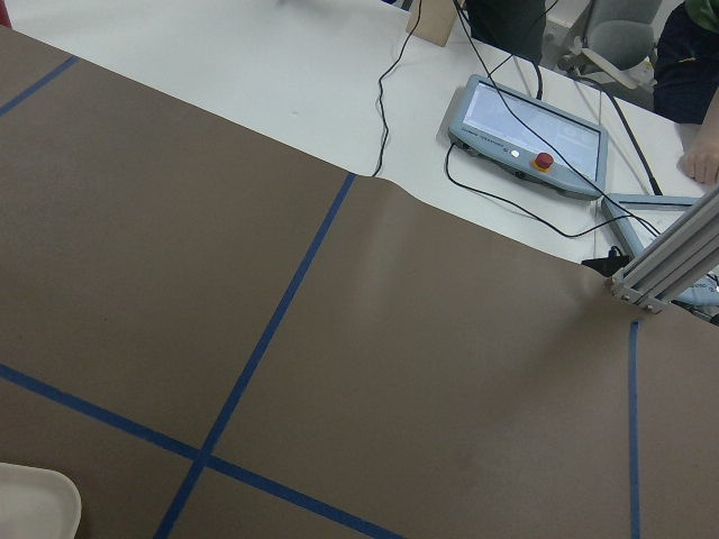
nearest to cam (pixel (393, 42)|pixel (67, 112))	pixel (67, 112)
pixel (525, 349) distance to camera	0.58 metres
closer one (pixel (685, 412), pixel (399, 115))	pixel (685, 412)
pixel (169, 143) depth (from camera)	0.64 metres
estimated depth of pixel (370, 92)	0.97 metres
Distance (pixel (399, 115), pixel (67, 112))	0.55 metres
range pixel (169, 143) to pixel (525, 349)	0.49 metres
